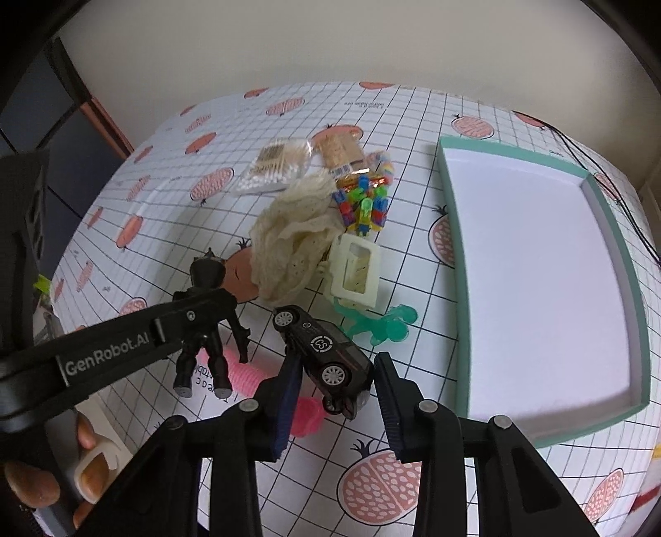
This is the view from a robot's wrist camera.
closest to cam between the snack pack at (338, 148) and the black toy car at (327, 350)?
the black toy car
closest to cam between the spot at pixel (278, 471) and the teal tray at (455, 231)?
the spot at pixel (278, 471)
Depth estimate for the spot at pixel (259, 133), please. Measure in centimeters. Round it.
34 cm
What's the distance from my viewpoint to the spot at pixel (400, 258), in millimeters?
208 mm
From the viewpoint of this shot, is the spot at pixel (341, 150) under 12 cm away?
no
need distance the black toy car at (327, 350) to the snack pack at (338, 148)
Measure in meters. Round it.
0.21 m
